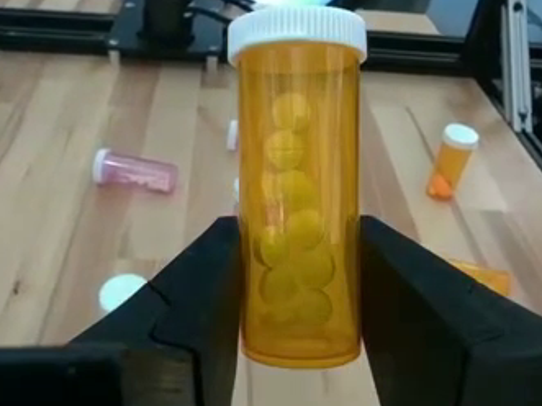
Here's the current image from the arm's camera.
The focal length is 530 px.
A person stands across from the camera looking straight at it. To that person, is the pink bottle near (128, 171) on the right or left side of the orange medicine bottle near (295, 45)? Right
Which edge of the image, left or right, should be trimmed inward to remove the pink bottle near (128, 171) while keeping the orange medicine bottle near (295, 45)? Left
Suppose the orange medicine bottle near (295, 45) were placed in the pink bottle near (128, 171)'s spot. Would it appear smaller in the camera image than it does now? Yes
